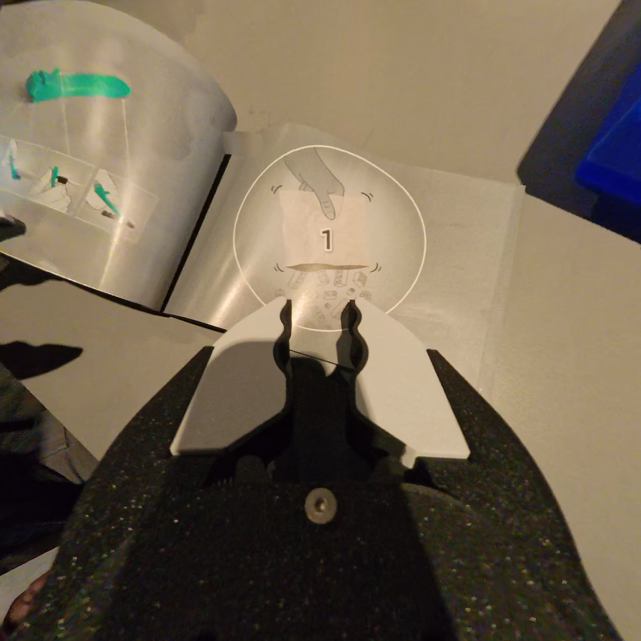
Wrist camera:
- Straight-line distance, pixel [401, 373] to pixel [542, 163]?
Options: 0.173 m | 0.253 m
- 0.173 m
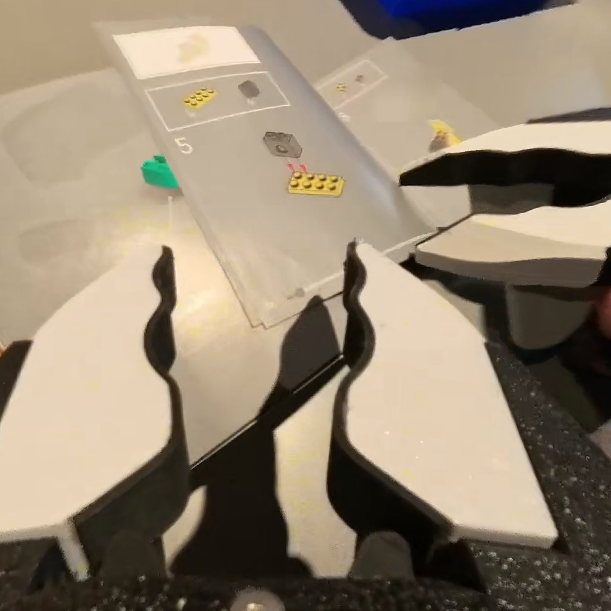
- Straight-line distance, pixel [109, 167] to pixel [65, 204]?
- 0.019 m.
